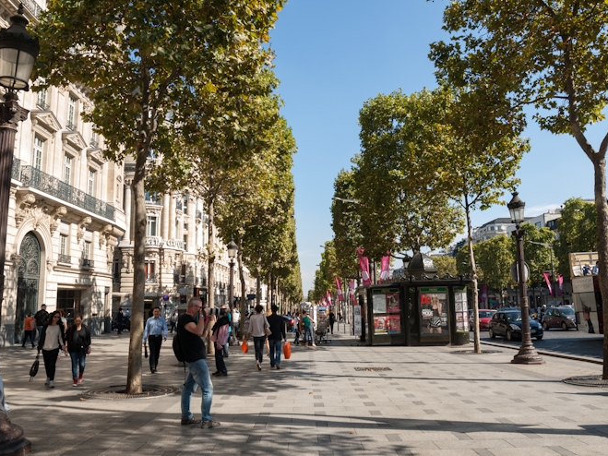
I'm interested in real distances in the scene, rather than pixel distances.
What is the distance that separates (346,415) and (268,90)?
27.4 ft

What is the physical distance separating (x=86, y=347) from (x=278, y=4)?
29.0ft

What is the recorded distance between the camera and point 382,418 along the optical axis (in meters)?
7.51

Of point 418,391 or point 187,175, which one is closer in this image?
point 418,391

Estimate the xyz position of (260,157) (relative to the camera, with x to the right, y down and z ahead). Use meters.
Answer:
(-1.84, -3.00, 21.94)

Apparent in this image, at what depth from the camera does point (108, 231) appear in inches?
1306

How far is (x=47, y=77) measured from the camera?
38.6ft

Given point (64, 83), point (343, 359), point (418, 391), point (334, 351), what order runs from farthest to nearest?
point (334, 351)
point (343, 359)
point (64, 83)
point (418, 391)

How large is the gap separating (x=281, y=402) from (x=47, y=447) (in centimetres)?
392

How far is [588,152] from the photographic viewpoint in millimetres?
11023

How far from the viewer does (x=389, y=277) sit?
31048mm

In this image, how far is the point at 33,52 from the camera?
5923mm

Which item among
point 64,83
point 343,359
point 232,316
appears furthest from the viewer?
point 232,316

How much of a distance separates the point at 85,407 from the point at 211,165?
11820mm

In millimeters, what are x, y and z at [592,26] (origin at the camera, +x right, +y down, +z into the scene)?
(5766, -4024, 10229)

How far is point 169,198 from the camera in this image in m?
51.2

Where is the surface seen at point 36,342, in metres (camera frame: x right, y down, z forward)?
(-11.94, 5.13, 23.11)

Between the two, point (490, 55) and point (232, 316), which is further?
point (232, 316)

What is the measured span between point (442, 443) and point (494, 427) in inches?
44.8

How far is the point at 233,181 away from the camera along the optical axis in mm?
21136

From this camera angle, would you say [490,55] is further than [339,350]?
No

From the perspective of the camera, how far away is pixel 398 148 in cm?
2887

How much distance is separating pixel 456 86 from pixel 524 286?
6.53 m
